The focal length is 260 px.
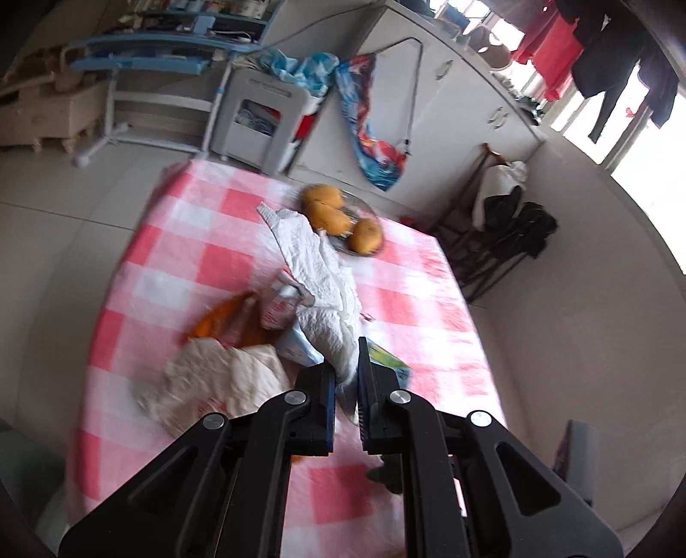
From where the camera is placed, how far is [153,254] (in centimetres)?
21.9

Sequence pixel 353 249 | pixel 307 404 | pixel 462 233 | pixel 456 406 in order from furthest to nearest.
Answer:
1. pixel 462 233
2. pixel 353 249
3. pixel 456 406
4. pixel 307 404

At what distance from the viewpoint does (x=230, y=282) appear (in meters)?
0.253

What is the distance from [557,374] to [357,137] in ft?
4.905

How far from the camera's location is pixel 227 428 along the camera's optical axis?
64 mm

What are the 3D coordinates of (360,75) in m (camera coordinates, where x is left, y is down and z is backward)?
(-0.078, -0.818, -0.828)

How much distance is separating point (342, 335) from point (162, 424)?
162 mm

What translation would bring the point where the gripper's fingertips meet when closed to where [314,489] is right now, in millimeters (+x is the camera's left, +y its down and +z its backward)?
(22, 138, -35)

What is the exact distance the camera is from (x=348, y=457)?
0.650 feet

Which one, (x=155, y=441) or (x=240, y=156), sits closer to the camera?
(x=155, y=441)

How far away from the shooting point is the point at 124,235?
2.072ft

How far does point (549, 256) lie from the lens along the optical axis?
1.082 metres

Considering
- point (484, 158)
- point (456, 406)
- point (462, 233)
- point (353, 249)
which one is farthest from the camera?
point (462, 233)

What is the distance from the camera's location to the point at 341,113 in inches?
38.67

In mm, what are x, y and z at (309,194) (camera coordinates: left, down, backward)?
(47, -125, -376)

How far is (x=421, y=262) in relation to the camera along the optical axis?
0.458m

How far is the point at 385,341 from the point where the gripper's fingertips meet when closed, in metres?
0.188

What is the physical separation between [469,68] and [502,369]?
1.514m

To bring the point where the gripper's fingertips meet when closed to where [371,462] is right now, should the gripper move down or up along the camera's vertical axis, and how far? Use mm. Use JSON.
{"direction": "down", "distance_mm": 137}

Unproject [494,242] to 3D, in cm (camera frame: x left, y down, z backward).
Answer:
(-72.8, -17.3, -109.8)

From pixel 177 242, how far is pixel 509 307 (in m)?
1.545

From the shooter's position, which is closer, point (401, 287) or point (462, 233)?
point (401, 287)

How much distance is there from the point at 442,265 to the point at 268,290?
37.7 centimetres

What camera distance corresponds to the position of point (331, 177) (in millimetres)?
1250

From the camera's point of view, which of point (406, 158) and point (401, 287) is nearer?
point (401, 287)

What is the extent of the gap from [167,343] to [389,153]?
1.193m

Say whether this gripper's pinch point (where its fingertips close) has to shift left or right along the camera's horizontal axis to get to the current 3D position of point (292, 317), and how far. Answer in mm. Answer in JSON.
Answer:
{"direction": "left", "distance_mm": 37}
